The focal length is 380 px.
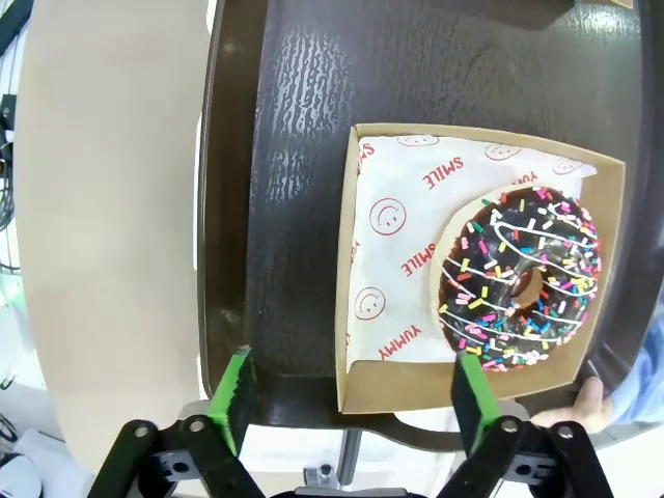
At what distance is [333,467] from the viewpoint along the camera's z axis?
47.2cm

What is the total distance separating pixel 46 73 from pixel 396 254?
1.418ft

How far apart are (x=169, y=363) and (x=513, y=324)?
395mm

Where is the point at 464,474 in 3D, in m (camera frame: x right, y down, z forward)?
(0.030, 0.049, 0.073)

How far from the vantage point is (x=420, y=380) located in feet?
0.64

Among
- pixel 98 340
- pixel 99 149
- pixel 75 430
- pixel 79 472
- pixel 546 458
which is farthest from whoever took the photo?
pixel 79 472

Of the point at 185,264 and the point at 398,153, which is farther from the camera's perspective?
the point at 185,264

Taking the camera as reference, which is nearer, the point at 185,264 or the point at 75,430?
the point at 185,264

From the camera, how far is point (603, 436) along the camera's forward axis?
616mm

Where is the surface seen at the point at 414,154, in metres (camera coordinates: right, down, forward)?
(0.038, -0.049, 0.169)

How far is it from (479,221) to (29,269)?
49.4 cm

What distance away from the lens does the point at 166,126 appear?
34.2cm

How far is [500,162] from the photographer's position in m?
0.17

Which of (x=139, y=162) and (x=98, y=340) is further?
(x=98, y=340)

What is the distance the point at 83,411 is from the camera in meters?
0.43

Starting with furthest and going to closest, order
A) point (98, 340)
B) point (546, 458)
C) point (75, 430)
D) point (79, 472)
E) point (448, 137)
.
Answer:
point (79, 472)
point (75, 430)
point (98, 340)
point (448, 137)
point (546, 458)

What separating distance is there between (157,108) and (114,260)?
175 mm

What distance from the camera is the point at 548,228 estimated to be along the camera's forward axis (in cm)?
15.2

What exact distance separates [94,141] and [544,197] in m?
0.41

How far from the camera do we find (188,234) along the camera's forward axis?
378 mm

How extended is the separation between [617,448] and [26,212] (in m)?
1.23

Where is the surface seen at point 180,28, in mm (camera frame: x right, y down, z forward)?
(-156, -235, 311)

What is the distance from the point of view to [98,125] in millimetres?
330
